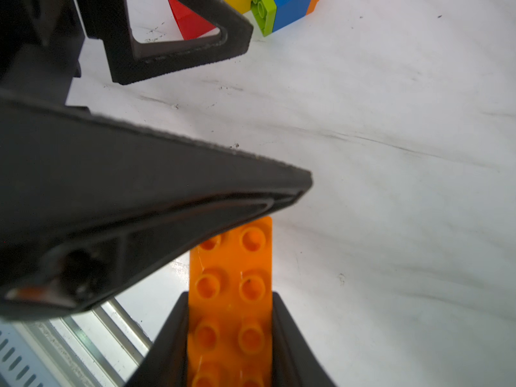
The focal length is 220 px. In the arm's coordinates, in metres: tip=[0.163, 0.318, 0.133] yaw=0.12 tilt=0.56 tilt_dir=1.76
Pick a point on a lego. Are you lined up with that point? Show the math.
Lego: pixel (230, 265)
Spot straight below the gripper: (230, 309)
Gap right in the picture ~ 0.002 m
Gap up in the picture ~ 0.022 m
Picture right, in the arm's axes = (cos(yaw), sin(yaw)) = (cos(0.12), sin(0.12)) = (0.993, 0.120)
Picture up, in the arm's axes = (-sin(yaw), cos(yaw)) = (-0.120, 0.993)
Move = gap right * picture right + gap up * picture up = 0.002 * (0.993, 0.120) + 0.022 * (-0.120, 0.993) = (-0.001, 0.022) m
Goal = tip + move = (0.163, 0.318) + (-0.001, 0.022) = (0.162, 0.340) m
Length of the move = sqrt((-0.001)**2 + 0.022**2) = 0.022 m
Lined up (within 0.02 m)? 0.022 >= 0.02, so no
